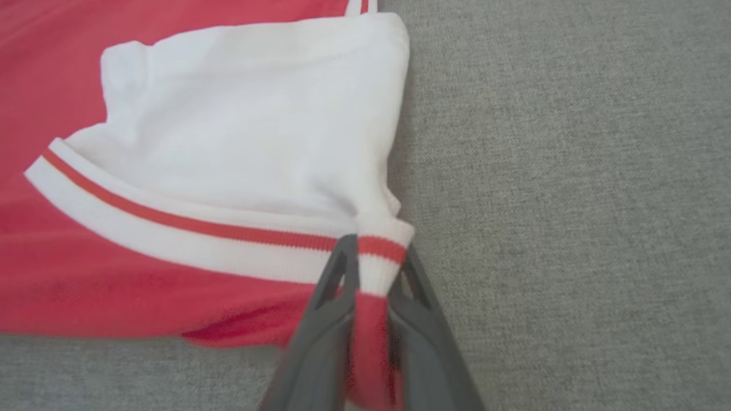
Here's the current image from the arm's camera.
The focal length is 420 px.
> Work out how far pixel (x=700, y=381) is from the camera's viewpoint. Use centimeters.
9.3 centimeters
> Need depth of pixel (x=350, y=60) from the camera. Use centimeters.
16.1 centimeters
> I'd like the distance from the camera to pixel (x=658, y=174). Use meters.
0.123 meters
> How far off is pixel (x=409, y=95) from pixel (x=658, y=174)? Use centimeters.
8.8 centimeters
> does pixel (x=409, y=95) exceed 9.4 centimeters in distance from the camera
Yep
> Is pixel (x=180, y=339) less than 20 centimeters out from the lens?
Yep
